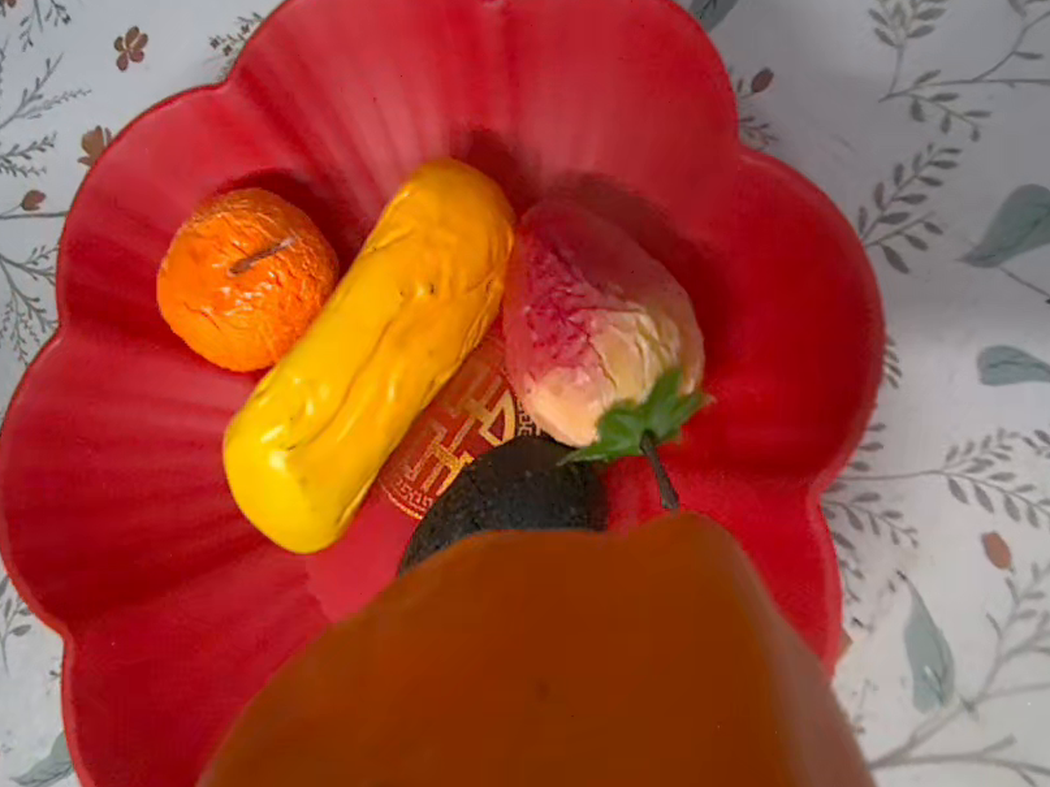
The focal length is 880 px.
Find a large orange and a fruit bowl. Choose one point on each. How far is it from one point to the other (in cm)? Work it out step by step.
Large orange: pixel (247, 272), depth: about 25.0 cm
Fruit bowl: pixel (560, 83), depth: about 26.1 cm
Difference in the image plane: about 10.4 cm
Depth difference = 26.1 - 25.0 = 1.1 cm
Straight-line distance = sqrt(difference in the image plane^2 + depth difference^2) = sqrt(10.4^2 + 1.1^2) = 10.5 cm
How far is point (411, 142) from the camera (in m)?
0.281
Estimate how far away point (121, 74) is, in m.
0.342
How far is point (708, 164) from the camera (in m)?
0.242
